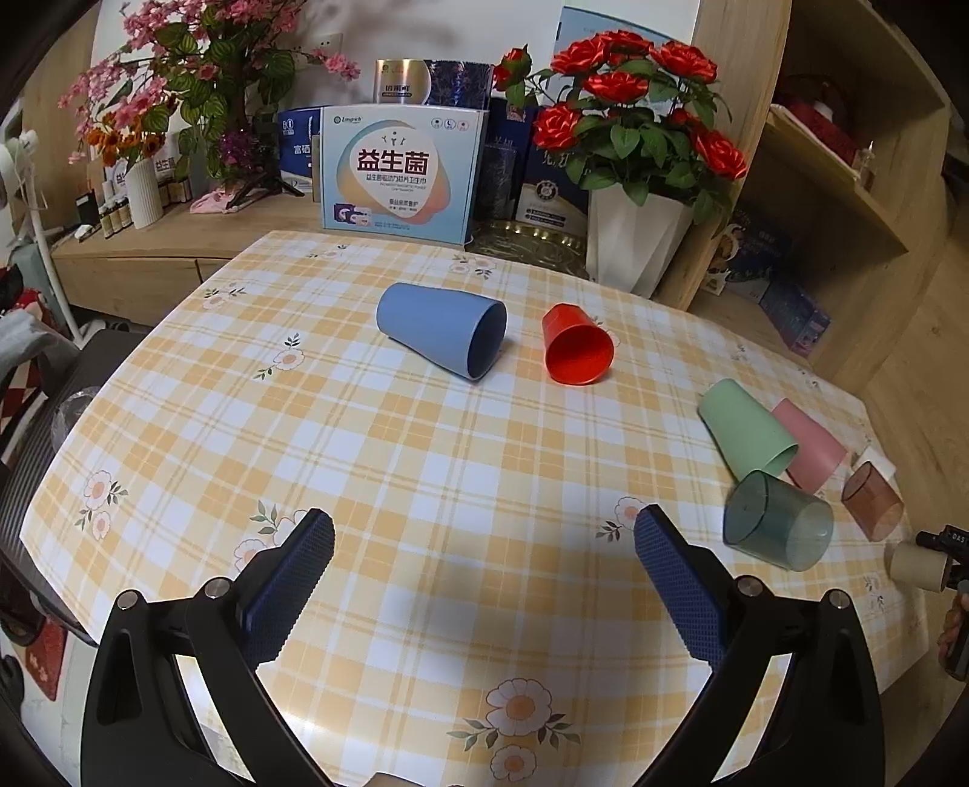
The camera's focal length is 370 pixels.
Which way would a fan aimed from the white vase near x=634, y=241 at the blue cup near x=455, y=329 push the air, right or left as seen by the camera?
Left
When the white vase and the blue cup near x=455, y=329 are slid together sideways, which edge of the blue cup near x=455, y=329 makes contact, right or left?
Right
